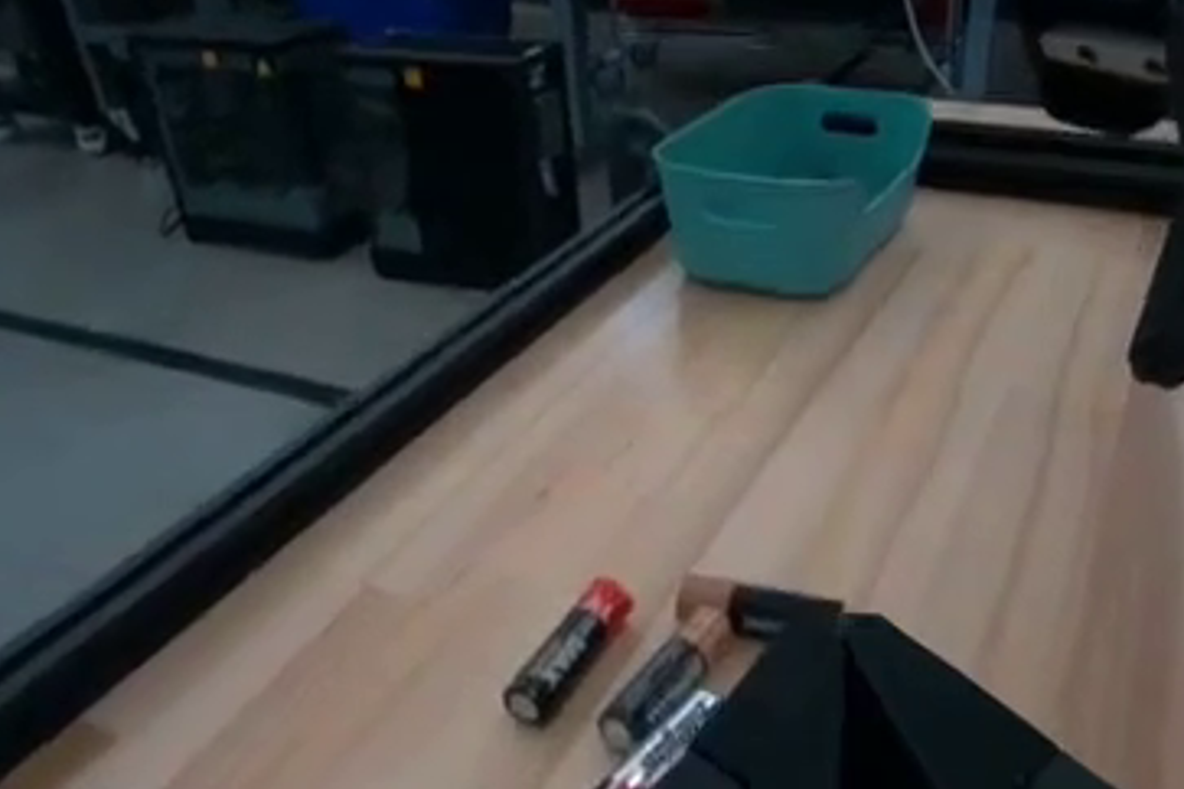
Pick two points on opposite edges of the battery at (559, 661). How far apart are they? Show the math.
Real span ≈ 4.9 cm
Edge pixels: (516, 718), (620, 584)
Span in the image = √((620 - 516)² + (718 - 584)²) = 170 px
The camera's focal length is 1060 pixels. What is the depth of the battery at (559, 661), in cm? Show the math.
Distance = focal length · real span / span in the image = 1060 · 4.9 / 170 = 30.6 cm
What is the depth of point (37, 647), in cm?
28.8
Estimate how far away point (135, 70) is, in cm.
270.2
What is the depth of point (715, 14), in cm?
327.7
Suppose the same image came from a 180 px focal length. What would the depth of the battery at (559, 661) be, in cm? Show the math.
Distance = focal length · real span / span in the image = 180 · 4.9 / 170 = 5.2 cm
